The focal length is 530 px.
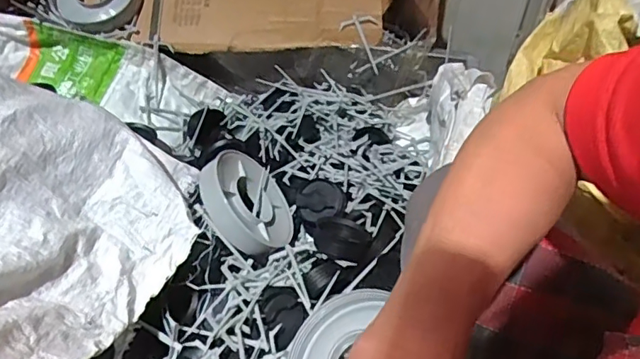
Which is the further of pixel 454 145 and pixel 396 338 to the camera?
pixel 454 145

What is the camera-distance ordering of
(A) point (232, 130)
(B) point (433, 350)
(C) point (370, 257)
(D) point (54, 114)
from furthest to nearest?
(A) point (232, 130) > (C) point (370, 257) > (D) point (54, 114) > (B) point (433, 350)

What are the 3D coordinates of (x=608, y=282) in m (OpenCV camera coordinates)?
(0.214, 0.076, 0.389)

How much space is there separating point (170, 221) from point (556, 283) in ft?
1.443

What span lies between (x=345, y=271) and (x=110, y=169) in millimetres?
324

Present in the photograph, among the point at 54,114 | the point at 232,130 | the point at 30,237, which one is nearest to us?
the point at 30,237

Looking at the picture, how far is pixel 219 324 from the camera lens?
2.081 feet

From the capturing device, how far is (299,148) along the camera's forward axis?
898mm

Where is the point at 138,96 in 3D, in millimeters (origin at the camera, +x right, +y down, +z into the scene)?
(-329, -151, 952)

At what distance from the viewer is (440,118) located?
2.699ft

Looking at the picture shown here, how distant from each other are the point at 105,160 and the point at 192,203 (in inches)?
4.75

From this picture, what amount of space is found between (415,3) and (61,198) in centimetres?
63.4

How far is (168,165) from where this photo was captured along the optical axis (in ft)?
2.414

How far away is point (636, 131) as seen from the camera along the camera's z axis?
250 mm

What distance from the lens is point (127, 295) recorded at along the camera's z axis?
598 millimetres

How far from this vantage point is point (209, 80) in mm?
1023

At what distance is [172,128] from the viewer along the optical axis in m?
0.953

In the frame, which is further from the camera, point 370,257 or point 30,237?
point 370,257

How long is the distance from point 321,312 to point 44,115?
1.267 feet

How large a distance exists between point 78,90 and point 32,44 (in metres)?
0.118

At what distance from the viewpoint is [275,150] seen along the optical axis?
919mm

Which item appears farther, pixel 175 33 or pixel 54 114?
pixel 175 33

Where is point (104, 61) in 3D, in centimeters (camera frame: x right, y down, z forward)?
(-39.1, -21.5, 95.3)
